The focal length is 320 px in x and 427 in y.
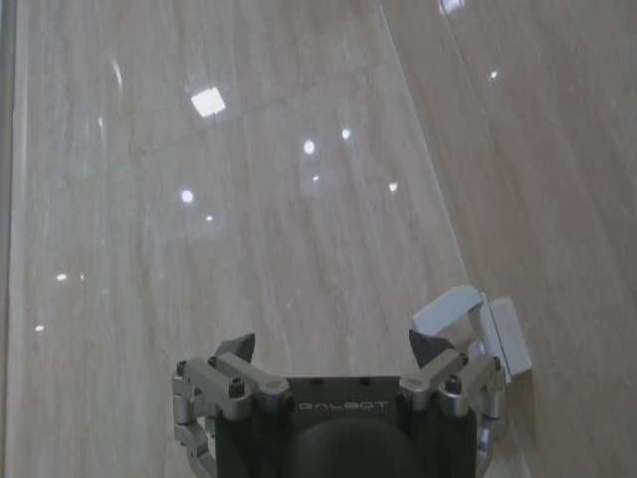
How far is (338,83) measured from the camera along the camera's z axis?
0.807 meters

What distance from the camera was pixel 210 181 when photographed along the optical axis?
77.7 centimetres

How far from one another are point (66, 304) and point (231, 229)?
1.349 feet

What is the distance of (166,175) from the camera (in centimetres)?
80.2

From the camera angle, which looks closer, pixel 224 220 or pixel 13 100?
pixel 224 220

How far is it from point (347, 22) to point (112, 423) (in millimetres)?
895

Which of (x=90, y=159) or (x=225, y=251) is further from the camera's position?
(x=90, y=159)

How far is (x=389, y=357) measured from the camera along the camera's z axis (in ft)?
2.032

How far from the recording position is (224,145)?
2.634 ft

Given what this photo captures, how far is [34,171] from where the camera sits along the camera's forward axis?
2.876 ft

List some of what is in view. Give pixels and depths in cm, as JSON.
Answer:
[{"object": "beige tiled wall", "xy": [250, 179], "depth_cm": 76.2}]

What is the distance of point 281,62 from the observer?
2.791ft

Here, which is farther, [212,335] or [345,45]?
[345,45]

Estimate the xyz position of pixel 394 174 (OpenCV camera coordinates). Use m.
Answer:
(0.162, -0.118, 0.720)

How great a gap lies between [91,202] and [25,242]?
0.182 m

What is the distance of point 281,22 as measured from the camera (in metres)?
0.889

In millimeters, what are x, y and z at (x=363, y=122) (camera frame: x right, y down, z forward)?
(99, -218, 765)

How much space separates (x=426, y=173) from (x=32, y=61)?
1187mm
